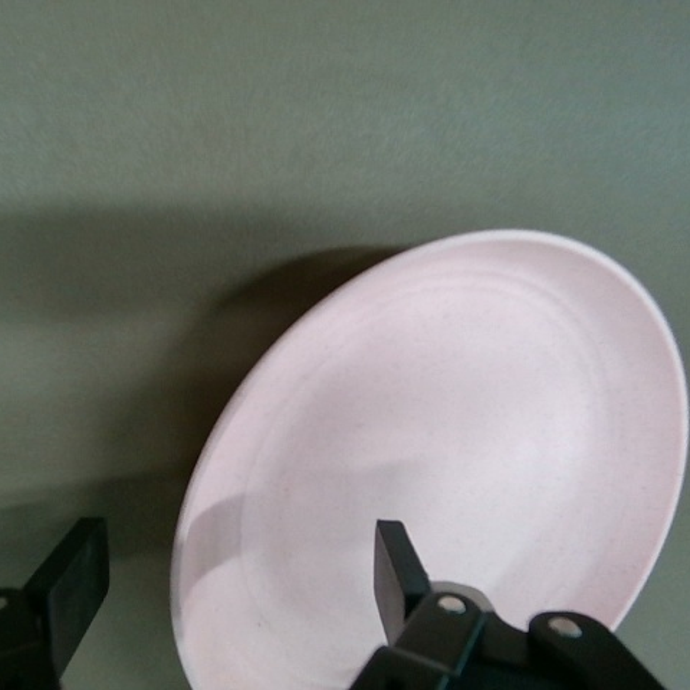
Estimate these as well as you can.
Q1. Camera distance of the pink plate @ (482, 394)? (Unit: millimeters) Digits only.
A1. 211

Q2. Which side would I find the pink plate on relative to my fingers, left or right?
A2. right

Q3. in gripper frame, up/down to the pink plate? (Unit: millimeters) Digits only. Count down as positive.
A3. -42

